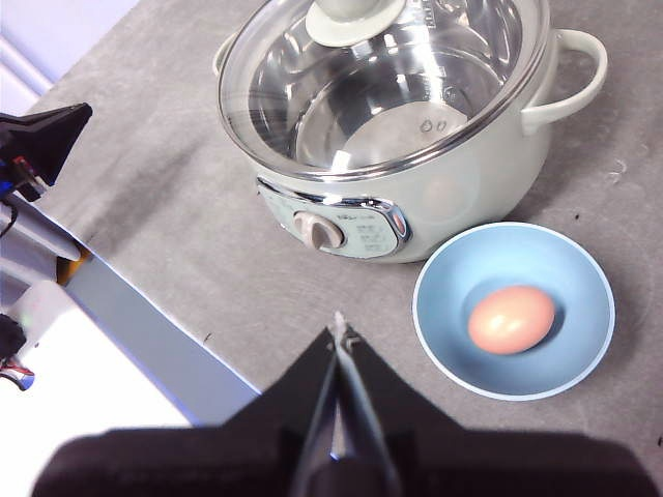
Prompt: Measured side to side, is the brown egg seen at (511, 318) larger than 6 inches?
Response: no

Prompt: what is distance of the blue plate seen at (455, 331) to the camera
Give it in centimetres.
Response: roughly 34.3 centimetres

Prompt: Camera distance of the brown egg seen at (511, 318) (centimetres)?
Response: roughly 31.2 centimetres

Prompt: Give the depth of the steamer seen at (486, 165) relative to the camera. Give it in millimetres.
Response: roughly 300 millimetres

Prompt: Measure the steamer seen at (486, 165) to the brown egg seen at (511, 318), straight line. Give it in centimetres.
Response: roughly 10.3 centimetres

